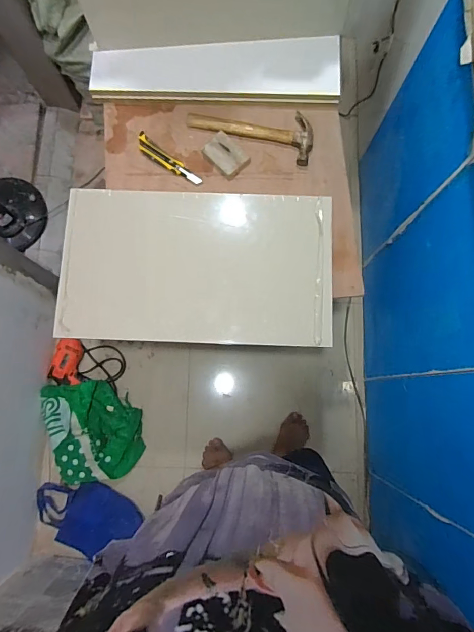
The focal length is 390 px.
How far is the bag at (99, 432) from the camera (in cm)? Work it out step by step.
Opposite edges: (90, 379), (90, 482)
Actual size parallel to the image plane ~ 35.2 cm
Size in pixels = 482 - 379 = 103 px
Distance from the camera = focal length * actual size / size in pixels = 390 * 35.2 / 103 = 133.3 cm
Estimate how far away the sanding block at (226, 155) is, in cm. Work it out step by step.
Opposite edges: (210, 139), (240, 171)
Actual size parallel to the image plane ~ 11.3 cm
Size in pixels = sqrt((240 - 210)**2 + (171 - 139)**2) = 44 px
Distance from the camera = focal length * actual size / size in pixels = 390 * 11.3 / 44 = 100.2 cm
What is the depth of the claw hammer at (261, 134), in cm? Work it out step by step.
Opposite edges: (187, 117), (308, 160)
Actual size parallel to the image plane ~ 33.0 cm
Size in pixels = sqrt((308 - 187)**2 + (160 - 117)**2) = 128 px
Distance from the camera = focal length * actual size / size in pixels = 390 * 33.0 / 128 = 100.5 cm
